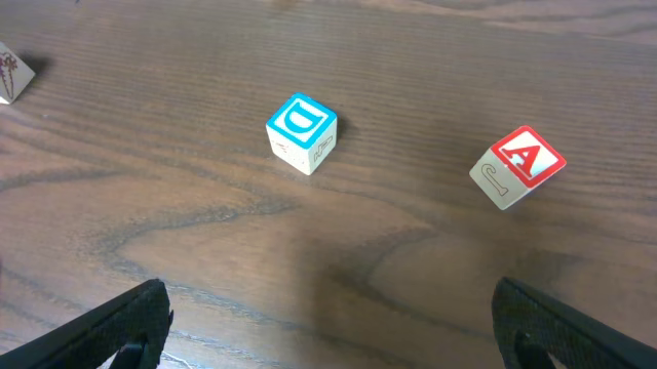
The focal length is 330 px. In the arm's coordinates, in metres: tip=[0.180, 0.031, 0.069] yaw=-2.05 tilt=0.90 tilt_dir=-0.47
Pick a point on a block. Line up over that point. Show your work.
Block: at (520, 160)
Where the gripper would land: (326, 325)
Offset right in the image ≈ 0.100 m
Offset up in the image ≈ 0.079 m
Image right, in the arm's axes = (cos(yaw), sin(yaw)) = (cos(-2.05), sin(-2.05)) = (-0.461, -0.887)
Image up, in the arm's axes = (-sin(yaw), cos(yaw)) = (0.887, -0.461)
Move = offset right × image right + offset up × image up = 0.100 × (-0.461, -0.887) + 0.079 × (0.887, -0.461) = (0.024, -0.125) m
New position = tip + move = (0.180, 0.031) + (0.024, -0.125) = (0.204, -0.094) m
Distance to move = √(0.024² + (-0.125)²) = 0.127 m
Lined up already (within 0.02 m)? 0.127 ≥ 0.02, so no
